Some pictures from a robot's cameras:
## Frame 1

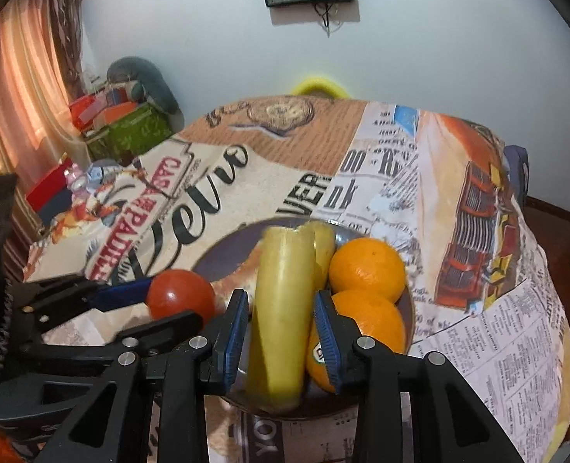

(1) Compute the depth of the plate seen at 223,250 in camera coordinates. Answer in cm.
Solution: 22.5 cm.
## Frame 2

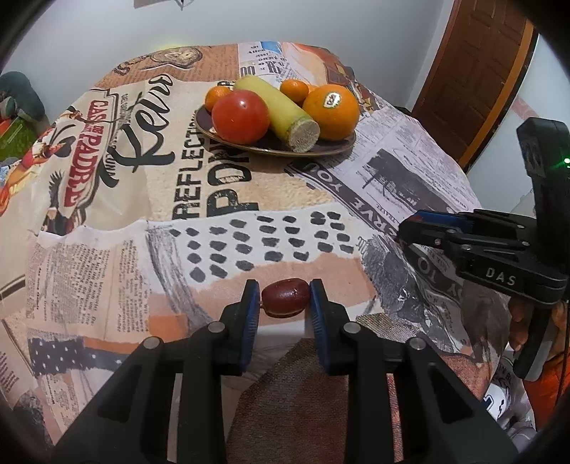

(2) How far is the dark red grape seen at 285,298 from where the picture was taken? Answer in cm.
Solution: 11.3 cm.
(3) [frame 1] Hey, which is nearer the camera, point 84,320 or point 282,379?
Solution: Point 282,379.
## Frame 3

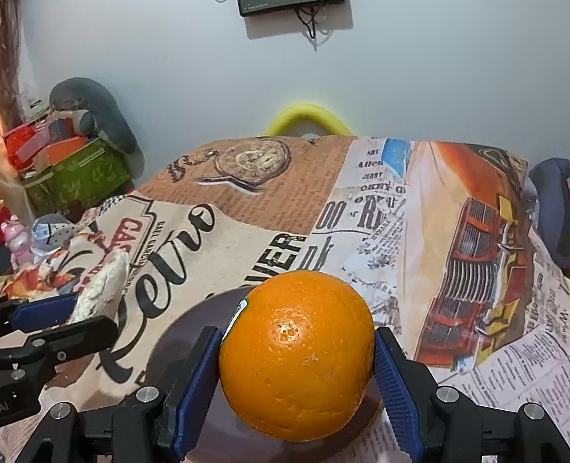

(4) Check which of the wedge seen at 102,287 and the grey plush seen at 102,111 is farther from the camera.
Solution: The grey plush.
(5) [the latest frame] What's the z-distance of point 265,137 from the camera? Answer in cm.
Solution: 58.5 cm.
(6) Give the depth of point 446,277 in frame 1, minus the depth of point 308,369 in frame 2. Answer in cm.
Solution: 8.6 cm.
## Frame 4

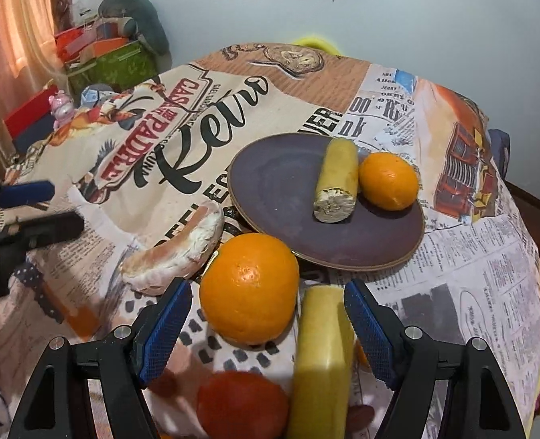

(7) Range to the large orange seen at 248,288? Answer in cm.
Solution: 11.9 cm.
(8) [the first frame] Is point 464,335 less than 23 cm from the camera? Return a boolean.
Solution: True
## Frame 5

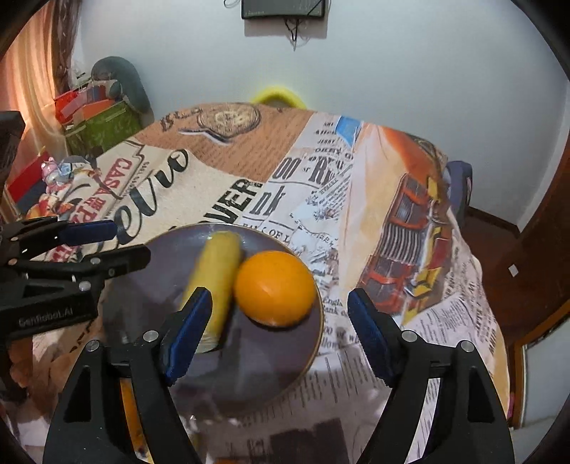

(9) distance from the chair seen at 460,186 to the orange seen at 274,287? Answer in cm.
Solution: 121.2 cm.
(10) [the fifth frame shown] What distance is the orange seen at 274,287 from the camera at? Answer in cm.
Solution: 15.2 cm.
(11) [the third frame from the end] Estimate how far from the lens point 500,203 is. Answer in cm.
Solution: 35.3 cm.
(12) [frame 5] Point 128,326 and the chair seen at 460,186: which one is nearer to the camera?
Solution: Point 128,326.
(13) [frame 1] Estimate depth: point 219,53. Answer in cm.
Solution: 99.2 cm.
